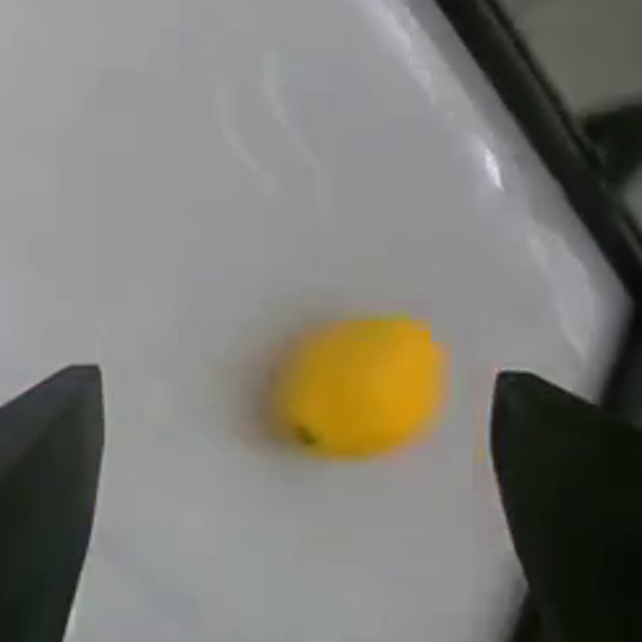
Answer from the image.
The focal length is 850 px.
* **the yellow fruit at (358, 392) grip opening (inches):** 2.4
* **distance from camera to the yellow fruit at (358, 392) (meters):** 0.297
